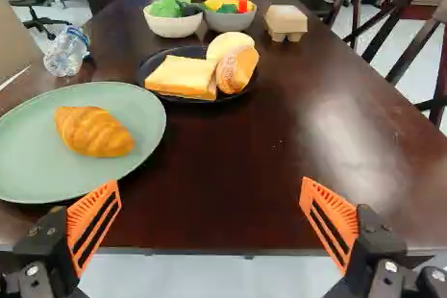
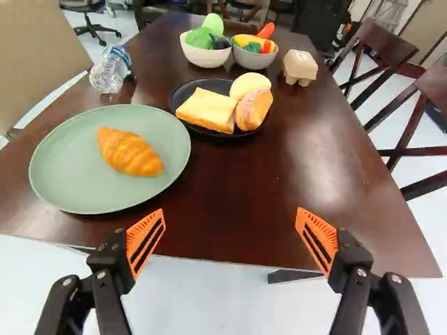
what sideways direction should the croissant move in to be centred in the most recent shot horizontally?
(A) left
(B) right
(B)

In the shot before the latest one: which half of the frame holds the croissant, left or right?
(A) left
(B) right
(A)

